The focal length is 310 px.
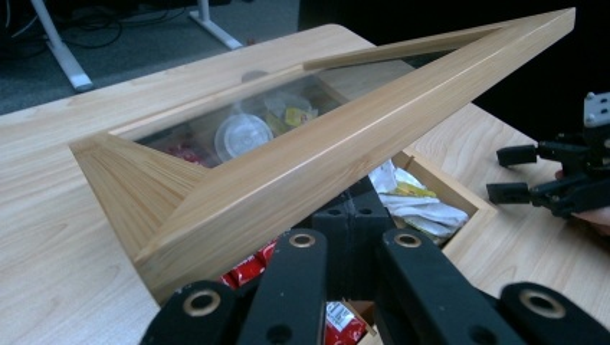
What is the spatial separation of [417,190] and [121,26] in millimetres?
2086

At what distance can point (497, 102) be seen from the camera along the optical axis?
839 mm

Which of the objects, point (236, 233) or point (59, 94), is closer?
point (236, 233)

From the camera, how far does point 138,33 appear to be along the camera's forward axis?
1.758 meters

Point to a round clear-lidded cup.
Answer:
(238, 132)

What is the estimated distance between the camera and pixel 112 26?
69.46 inches

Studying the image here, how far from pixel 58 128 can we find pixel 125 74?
54.12 inches

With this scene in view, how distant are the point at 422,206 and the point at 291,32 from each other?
2.039 metres

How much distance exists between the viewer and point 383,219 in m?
0.080

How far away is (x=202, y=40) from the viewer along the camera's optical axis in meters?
1.802

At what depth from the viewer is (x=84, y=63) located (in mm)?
1511

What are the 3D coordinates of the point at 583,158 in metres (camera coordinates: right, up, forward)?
(0.282, 0.014, 0.314)

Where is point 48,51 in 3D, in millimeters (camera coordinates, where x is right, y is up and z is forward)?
(-1283, 608, 1546)

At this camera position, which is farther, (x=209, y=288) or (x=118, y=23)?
(x=118, y=23)

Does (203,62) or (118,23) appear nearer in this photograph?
(203,62)

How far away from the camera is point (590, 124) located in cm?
27.9

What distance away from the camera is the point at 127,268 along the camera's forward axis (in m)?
0.251

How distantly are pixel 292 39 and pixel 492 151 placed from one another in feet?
1.182
